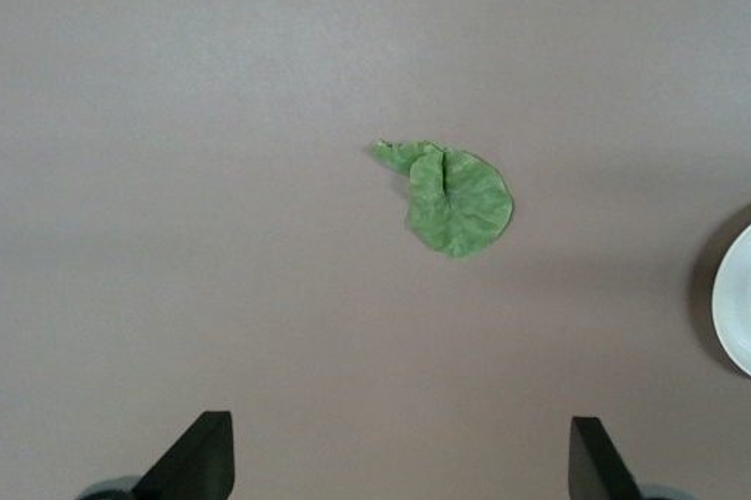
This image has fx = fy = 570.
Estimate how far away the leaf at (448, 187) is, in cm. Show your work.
Real span ~ 11.9 cm
Opposite edges: (427, 142), (479, 251)
Span in the image = sqrt((479 - 427)**2 + (251 - 142)**2) = 121 px
Distance = focal length * real span / span in the image = 570 * 11.9 / 121 = 56.1 cm
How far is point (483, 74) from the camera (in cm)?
54.0
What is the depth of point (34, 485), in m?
0.660
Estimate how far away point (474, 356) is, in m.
0.599
